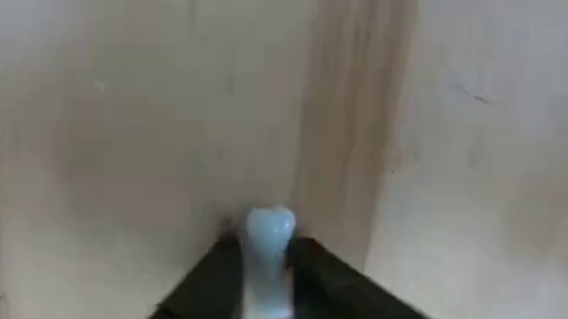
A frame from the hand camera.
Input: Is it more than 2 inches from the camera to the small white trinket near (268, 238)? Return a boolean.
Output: true
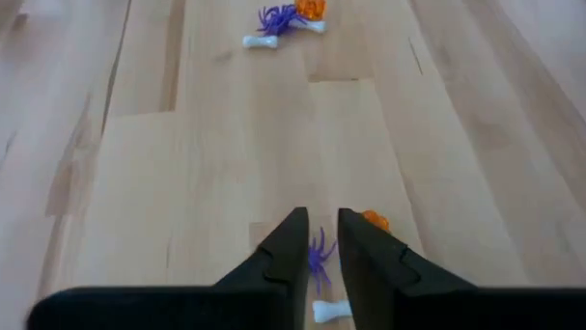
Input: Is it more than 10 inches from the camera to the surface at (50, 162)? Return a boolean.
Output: false
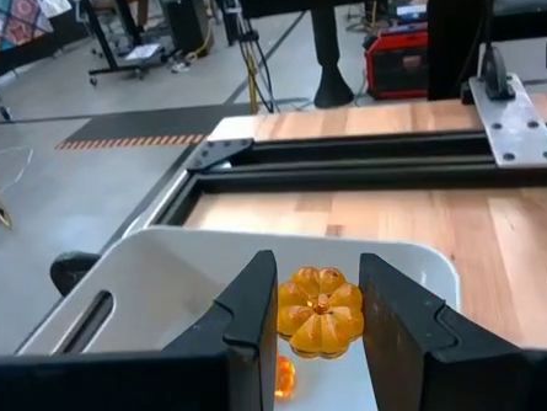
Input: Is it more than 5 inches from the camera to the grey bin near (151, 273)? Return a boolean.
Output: true
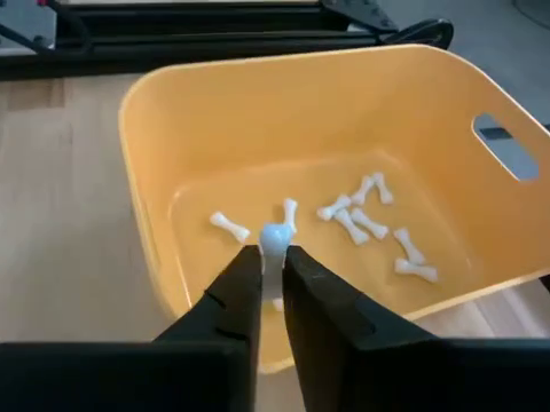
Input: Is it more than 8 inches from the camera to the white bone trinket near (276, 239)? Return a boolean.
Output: false
